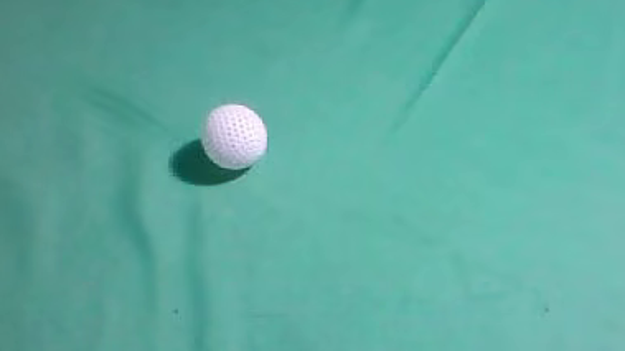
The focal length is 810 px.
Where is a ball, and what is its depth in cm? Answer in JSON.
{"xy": [234, 139], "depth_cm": 49.3}
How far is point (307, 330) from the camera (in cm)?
45.2
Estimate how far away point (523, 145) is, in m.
0.525
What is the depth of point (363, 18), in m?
0.601
